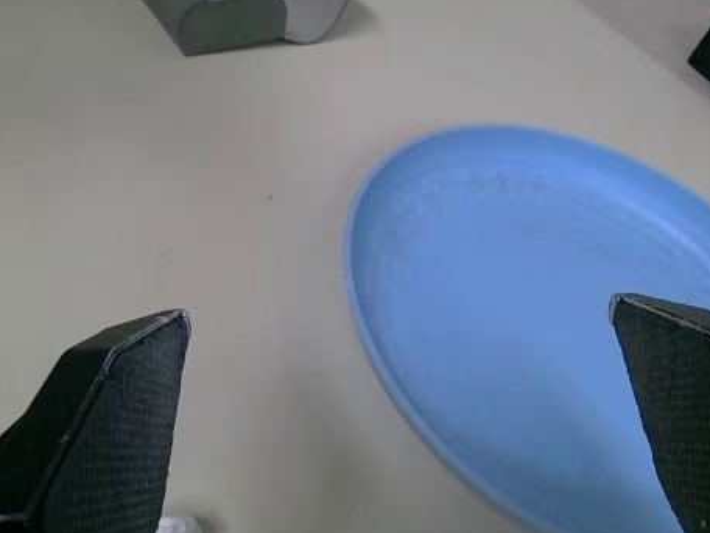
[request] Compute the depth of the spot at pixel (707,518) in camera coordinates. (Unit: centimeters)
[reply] Around 8 centimeters.
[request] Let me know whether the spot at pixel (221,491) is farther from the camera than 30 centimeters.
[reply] no
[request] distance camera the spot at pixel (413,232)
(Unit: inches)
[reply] It's roughly 10 inches from the lens.
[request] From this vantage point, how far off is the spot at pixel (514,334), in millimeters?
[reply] About 229 millimeters.
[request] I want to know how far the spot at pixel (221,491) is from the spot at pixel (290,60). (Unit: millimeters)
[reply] About 237 millimeters, straight-line.
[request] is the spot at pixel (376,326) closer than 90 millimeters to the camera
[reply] no
